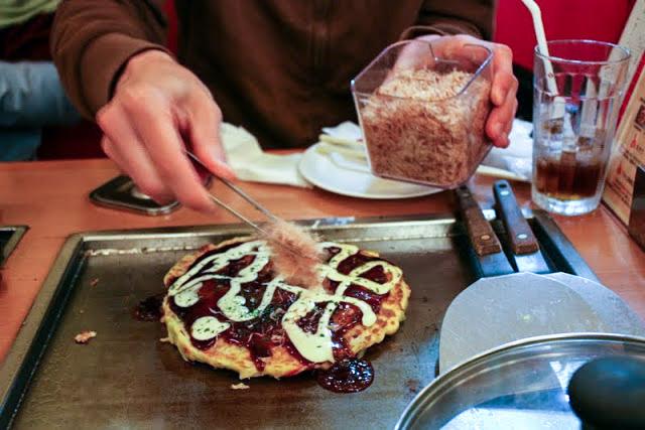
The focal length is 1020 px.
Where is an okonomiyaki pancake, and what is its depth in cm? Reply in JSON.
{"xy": [277, 310], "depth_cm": 75.4}
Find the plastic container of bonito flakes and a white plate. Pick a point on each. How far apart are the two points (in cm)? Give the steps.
Plastic container of bonito flakes: pixel (425, 111), depth ~ 81.5 cm
White plate: pixel (354, 177), depth ~ 92.4 cm
Offset across the image ~ 7.3 cm
Depth offset = 92.4 - 81.5 = 10.9 cm
Straight-line distance = sqrt(offset across the image**2 + depth offset**2) = sqrt(7.3**2 + 10.9**2) = 13.1 cm
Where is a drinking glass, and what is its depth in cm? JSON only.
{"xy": [575, 121], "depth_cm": 83.8}
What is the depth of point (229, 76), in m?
1.086
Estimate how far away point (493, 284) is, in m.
0.742
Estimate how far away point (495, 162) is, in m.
0.937
